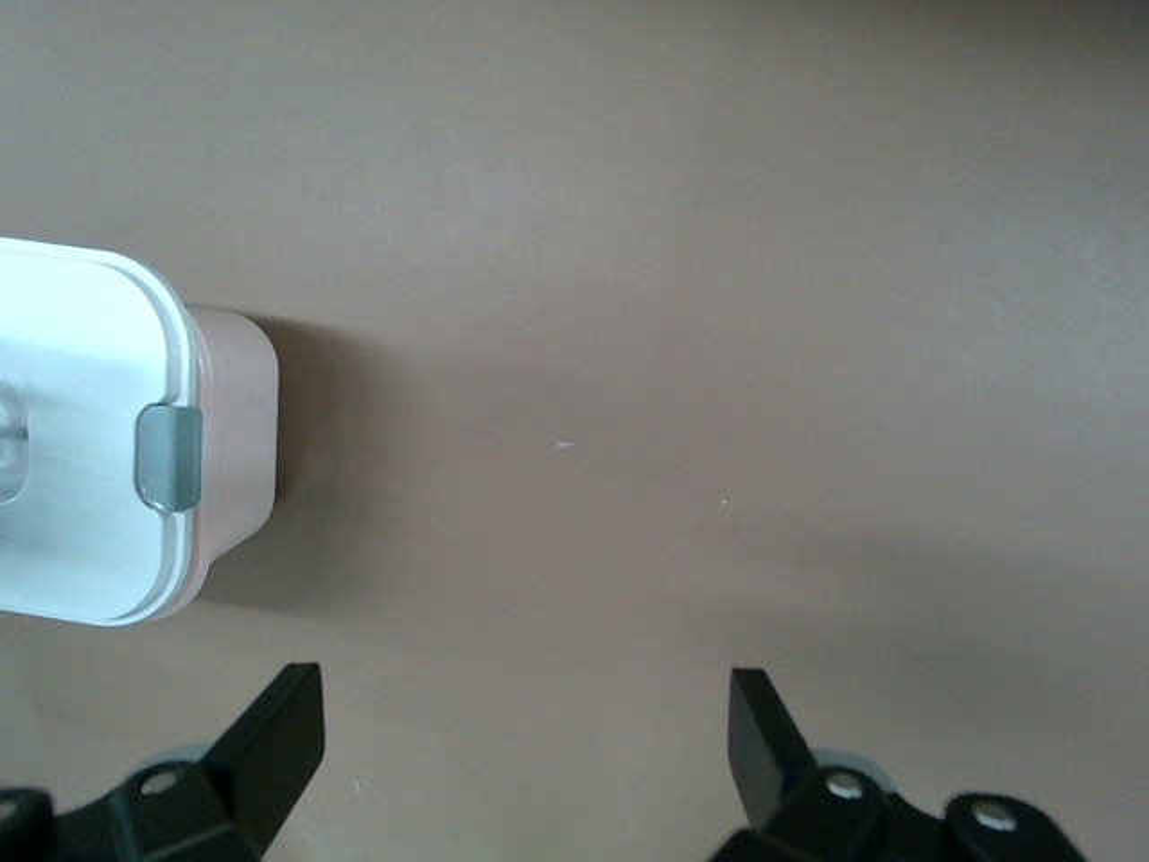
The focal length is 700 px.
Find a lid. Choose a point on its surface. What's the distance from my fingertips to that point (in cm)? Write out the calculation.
Where the fingertips would meet: pixel (533, 686), depth ~ 16.4 cm
Lid: pixel (101, 422), depth ~ 44.7 cm
Ahead = object depth - fingertip depth = 44.7 - 16.4 = 28.3 cm
Right of the fingertips ~ -30.0 cm
Down from the fingertips ~ -6.7 cm
Total distance = sqrt(ahead**2 + right**2 + down**2) = sqrt(28.3**2 + (-30.0)**2 + (-6.7)**2) = 41.8 cm
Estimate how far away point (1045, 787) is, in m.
0.568
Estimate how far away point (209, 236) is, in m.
0.587
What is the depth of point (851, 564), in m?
0.562
